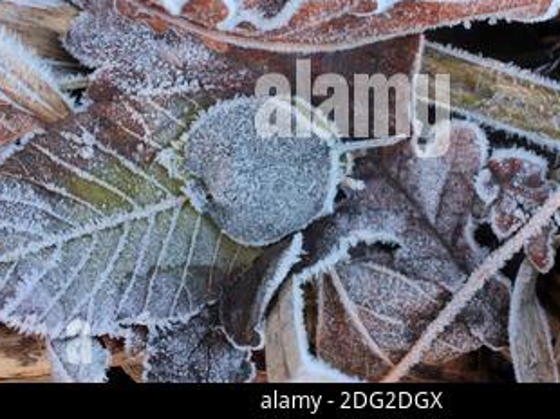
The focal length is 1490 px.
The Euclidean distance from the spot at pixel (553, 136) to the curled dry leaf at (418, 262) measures 2.6 cm.
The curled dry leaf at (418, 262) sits 21.1 cm from the camera.
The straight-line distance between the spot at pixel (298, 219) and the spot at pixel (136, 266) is 2.4 cm.
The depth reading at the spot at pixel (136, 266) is 20.4 cm.
